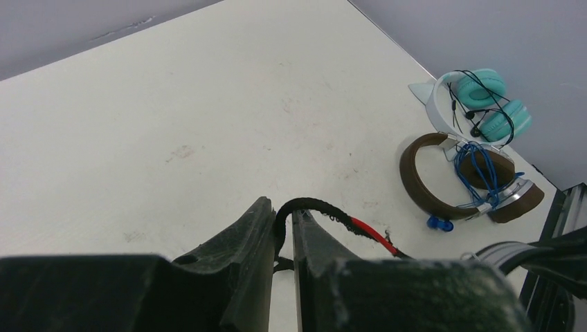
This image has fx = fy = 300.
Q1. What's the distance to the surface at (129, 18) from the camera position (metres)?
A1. Roughly 0.447 metres.

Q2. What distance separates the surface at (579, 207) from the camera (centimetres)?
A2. Roughly 59.5 centimetres.

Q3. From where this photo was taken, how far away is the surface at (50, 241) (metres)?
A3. Roughly 0.311 metres.

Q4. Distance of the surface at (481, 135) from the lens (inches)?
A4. Roughly 23.2 inches.

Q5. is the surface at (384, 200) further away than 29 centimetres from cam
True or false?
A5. True.

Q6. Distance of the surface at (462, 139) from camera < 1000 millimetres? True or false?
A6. True.

